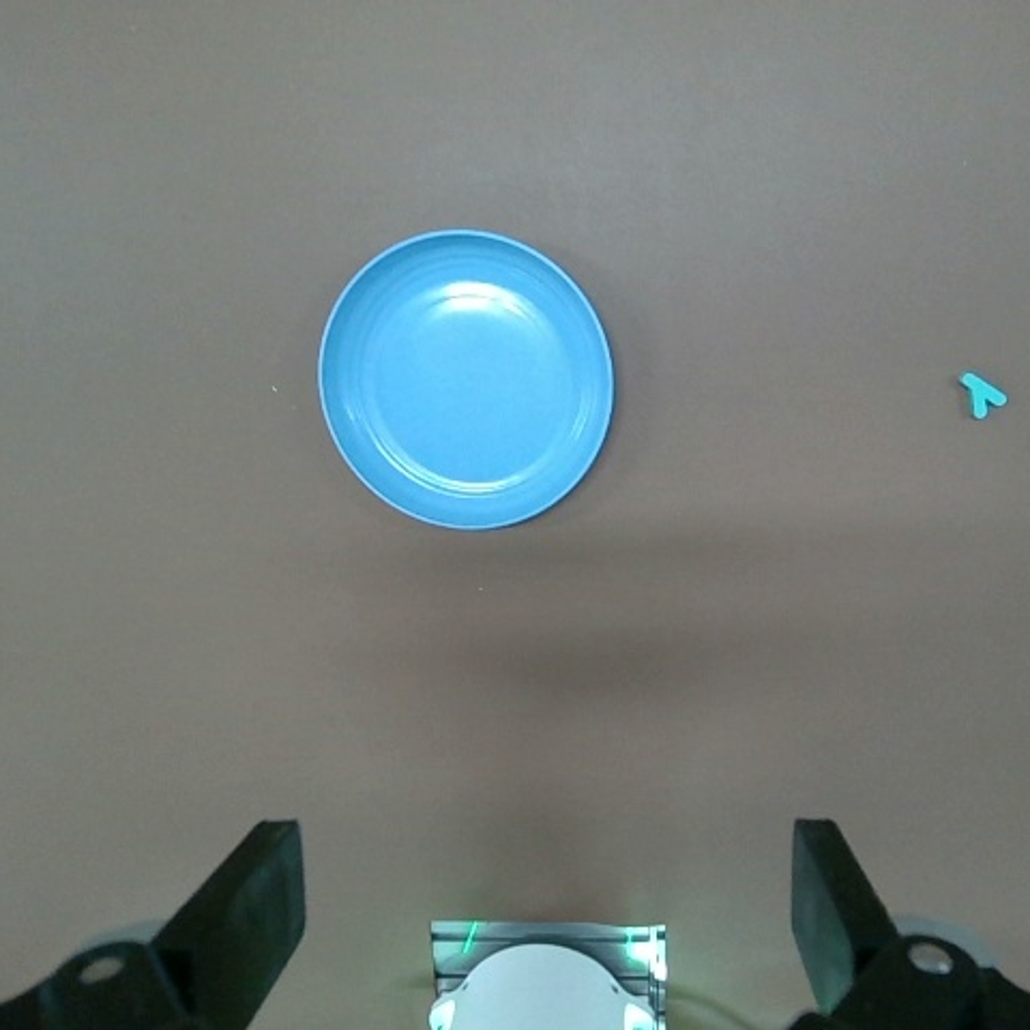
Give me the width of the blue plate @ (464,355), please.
7.7in

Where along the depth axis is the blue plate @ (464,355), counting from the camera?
22.2in

